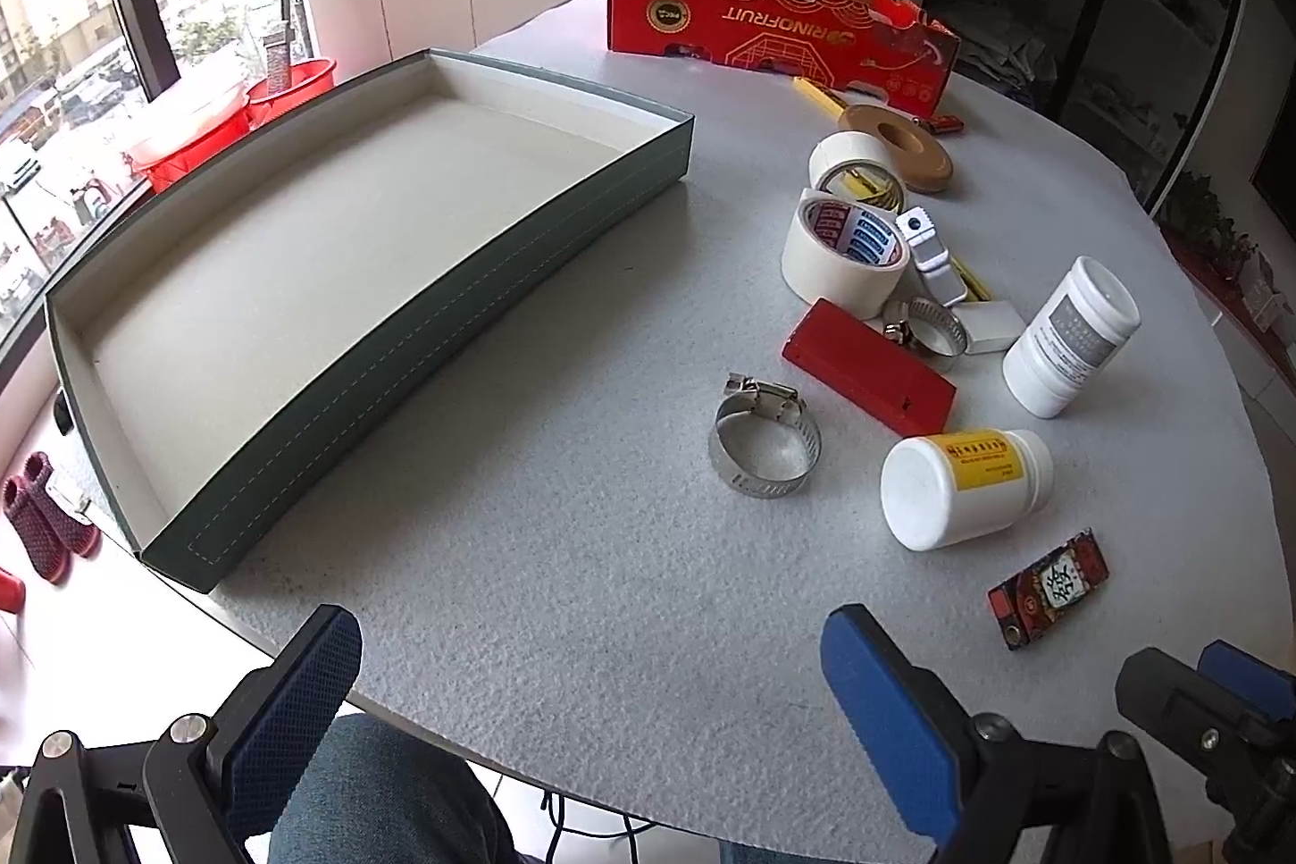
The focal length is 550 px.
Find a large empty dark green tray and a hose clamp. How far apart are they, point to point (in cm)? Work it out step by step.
Large empty dark green tray: pixel (443, 345), depth ≈ 18.1 cm
Hose clamp: pixel (766, 448), depth ≈ 17.6 cm
Gap in the image plane ≈ 11.4 cm
Depth gap = 18.1 - 17.6 = 0.5 cm
Total distance = sqrt(gap in the image plane^2 + depth gap^2) = sqrt(11.4^2 + 0.5^2) = 11.4 cm
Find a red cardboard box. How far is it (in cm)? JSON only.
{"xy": [782, 28], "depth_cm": 31.5}
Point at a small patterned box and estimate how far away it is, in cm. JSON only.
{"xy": [1048, 588], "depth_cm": 13.7}
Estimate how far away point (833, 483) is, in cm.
17.0
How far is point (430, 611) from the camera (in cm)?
14.6
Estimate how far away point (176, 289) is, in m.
0.21
